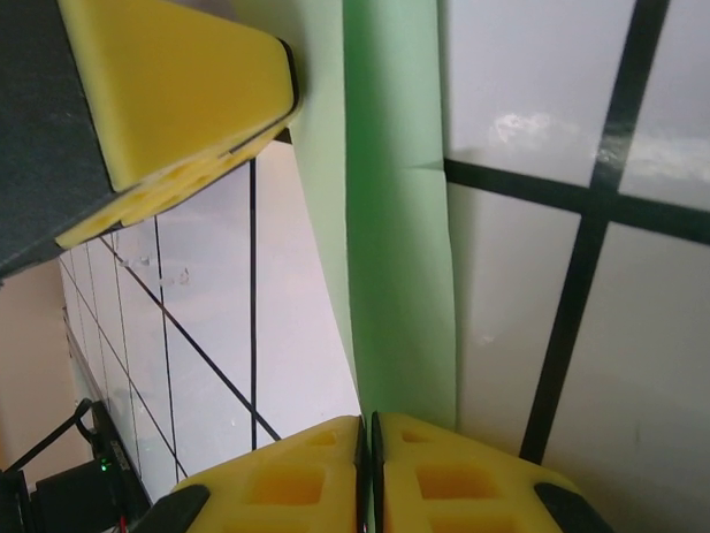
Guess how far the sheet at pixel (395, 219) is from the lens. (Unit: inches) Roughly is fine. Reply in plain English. Seen from the camera, the sheet at pixel (395, 219) lies at a depth of 3 inches.
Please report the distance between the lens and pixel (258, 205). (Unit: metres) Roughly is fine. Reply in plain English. Seen from the camera, pixel (258, 205) lies at a depth of 0.14 metres.
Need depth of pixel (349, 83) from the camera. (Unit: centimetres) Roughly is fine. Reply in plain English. The distance between the lens and pixel (349, 83) is 9 centimetres.
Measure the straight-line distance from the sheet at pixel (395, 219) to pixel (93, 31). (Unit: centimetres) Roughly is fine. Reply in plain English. The vector from the sheet at pixel (395, 219) to pixel (93, 31) has a length of 6 centimetres.
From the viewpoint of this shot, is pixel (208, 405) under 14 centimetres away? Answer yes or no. no
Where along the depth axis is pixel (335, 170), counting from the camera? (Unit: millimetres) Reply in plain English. The depth of pixel (335, 170) is 99 millimetres.
